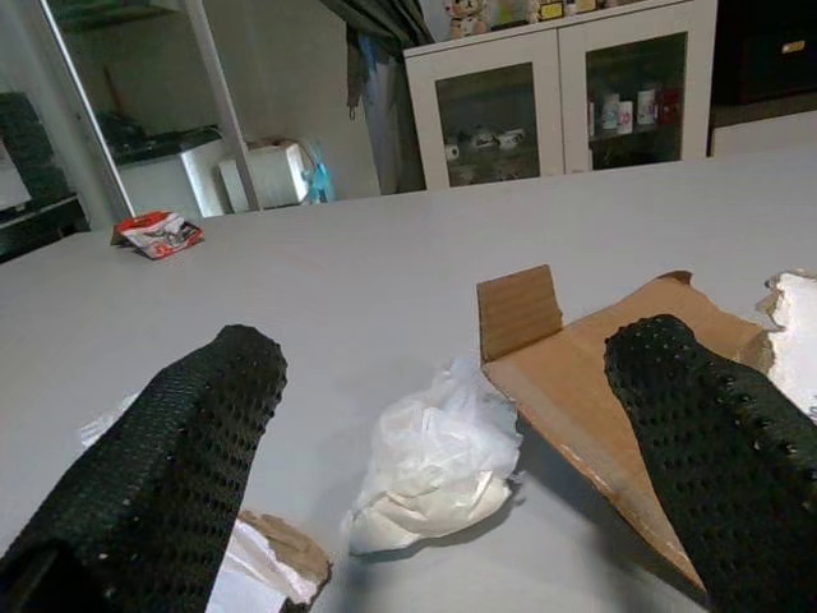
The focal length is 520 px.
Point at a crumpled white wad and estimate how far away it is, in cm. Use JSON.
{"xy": [434, 474], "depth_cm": 16.0}
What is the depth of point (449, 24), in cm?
128.7
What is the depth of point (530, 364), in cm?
18.7
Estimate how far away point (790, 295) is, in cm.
16.4
